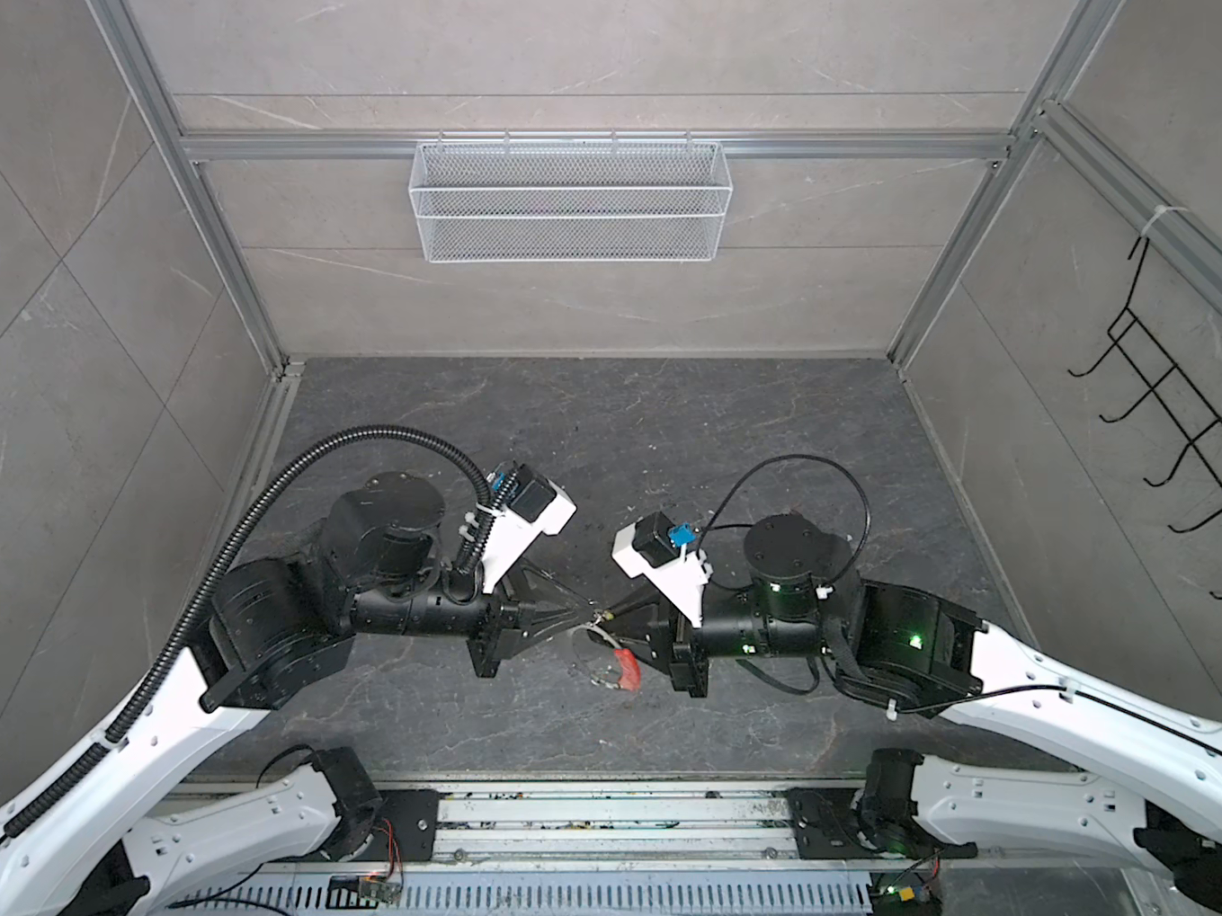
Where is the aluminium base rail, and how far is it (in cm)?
(508, 850), 74.5 cm
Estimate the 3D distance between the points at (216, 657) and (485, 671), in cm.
17.5
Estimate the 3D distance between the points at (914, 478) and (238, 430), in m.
1.15
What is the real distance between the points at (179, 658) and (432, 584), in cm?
16.1
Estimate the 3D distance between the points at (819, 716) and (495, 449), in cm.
60.7
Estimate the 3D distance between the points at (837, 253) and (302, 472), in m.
0.97
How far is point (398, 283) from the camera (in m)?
1.13
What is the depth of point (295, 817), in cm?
59.3
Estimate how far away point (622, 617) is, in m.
0.56
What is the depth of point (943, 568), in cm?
96.2
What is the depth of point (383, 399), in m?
1.17
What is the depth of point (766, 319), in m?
1.21
